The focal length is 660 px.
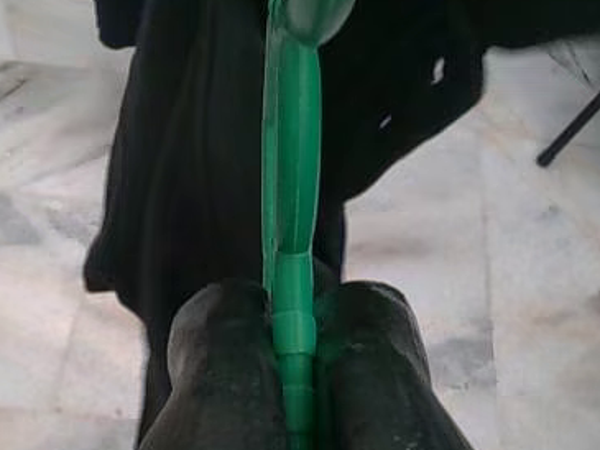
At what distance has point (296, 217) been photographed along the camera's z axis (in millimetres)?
84

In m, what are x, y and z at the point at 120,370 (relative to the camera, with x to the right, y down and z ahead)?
(-0.230, 0.188, 0.827)

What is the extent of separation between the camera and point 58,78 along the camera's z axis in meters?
1.139

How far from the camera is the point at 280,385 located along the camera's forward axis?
0.230 feet

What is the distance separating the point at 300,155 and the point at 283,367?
0.026 meters

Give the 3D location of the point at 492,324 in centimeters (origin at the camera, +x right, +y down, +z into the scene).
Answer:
(27.3, 14.4, 97.0)

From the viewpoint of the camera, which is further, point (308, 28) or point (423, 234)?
point (423, 234)

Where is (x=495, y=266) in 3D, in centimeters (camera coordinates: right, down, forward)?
(29.3, 6.6, 103.2)

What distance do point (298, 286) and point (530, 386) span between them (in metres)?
0.916

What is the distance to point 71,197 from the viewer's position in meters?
0.979

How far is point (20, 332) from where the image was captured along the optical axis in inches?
32.77

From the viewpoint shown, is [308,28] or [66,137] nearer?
[308,28]

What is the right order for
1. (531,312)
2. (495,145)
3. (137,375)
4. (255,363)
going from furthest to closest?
(495,145), (531,312), (137,375), (255,363)

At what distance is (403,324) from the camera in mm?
82

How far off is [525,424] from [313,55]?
894 millimetres

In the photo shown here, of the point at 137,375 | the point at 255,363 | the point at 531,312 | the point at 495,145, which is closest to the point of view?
the point at 255,363

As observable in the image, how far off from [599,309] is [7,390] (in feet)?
2.744

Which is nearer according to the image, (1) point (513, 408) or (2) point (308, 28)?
(2) point (308, 28)

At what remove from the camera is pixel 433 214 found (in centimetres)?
107.6

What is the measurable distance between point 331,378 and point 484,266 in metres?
0.997

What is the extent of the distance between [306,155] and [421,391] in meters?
0.032

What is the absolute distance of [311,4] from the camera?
3.01 inches

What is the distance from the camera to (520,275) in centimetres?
102.9
